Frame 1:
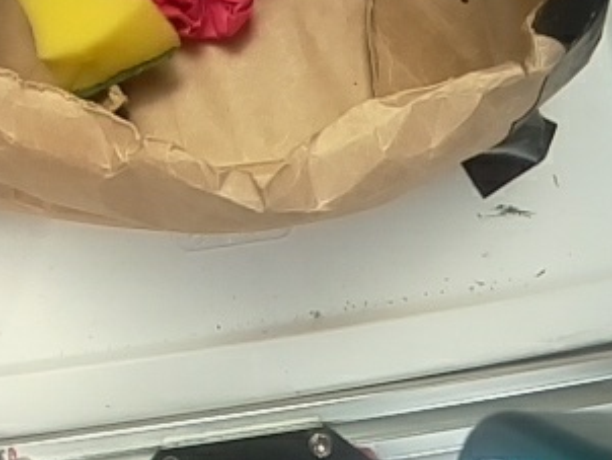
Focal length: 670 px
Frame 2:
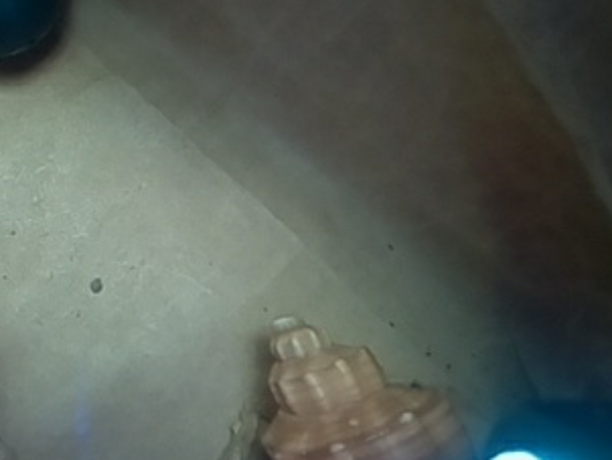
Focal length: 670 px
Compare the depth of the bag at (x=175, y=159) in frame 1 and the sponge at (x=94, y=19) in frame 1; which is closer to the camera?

the bag

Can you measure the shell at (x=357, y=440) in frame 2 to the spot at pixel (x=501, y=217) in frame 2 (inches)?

1.9 inches

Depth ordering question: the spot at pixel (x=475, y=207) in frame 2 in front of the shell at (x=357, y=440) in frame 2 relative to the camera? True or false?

false

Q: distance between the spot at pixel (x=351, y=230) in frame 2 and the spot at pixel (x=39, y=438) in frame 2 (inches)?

2.7 inches

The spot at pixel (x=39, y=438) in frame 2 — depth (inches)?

4.3 inches

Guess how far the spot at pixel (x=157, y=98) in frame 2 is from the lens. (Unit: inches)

4.9 inches

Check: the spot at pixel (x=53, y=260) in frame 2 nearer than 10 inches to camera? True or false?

true

